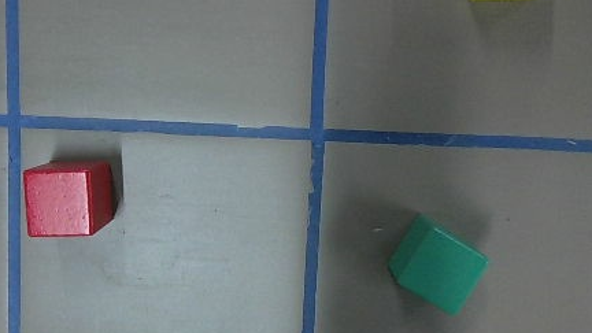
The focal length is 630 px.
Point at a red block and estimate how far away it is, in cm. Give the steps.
Pixel: (69, 195)
Opposite edges: (25, 199), (113, 199)
Apparent span = 113 − 25 = 88 px
Physical span ≈ 6.6 cm
Distance from the camera = focal length × physical span / apparent span = 630 × 6.6 / 88 = 47.2 cm
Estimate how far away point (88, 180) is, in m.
0.455
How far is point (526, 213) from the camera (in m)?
0.500
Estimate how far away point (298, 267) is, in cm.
50.8
